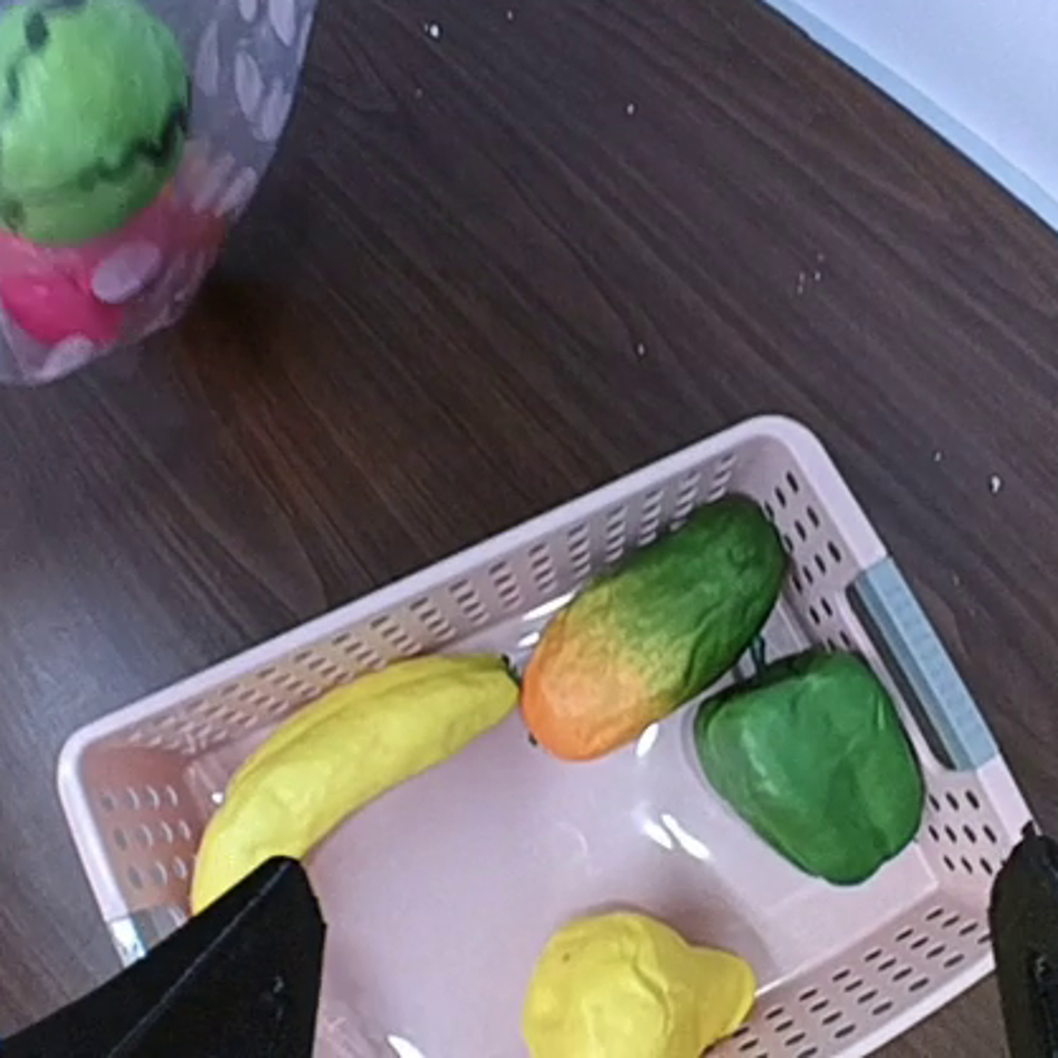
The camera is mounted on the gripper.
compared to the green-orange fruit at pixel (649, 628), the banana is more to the left in this shot.
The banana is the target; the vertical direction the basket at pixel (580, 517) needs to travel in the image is down.
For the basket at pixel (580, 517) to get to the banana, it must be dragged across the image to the left.
